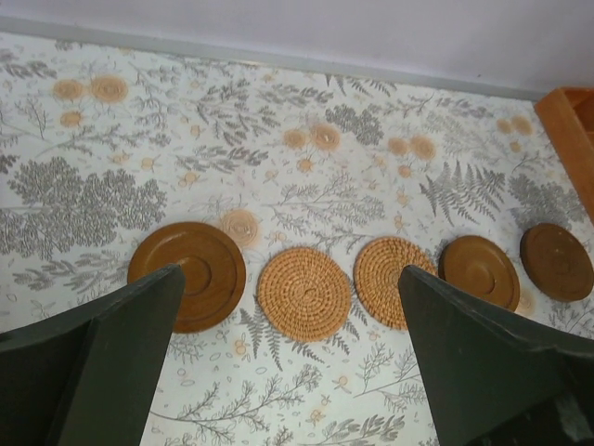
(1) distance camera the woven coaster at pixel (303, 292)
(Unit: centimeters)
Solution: 37.4
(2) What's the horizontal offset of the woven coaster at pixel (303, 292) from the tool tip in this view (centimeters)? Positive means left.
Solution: -0.9
